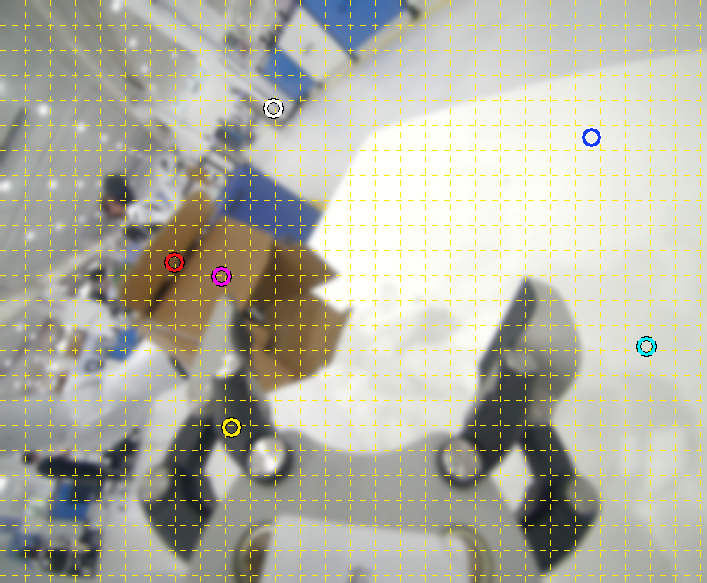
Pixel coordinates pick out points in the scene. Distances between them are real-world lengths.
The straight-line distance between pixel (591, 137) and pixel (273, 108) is 592.5 cm.
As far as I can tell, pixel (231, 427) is 6.4 cm from the camera.
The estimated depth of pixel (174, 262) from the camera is 14.7 cm.
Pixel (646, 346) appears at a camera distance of 20.4 cm.
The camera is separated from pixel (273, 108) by 497.7 cm.
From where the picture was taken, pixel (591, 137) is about 30.7 cm away.
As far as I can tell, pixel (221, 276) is 15.6 cm from the camera.
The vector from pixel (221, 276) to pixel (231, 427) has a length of 11.2 cm.
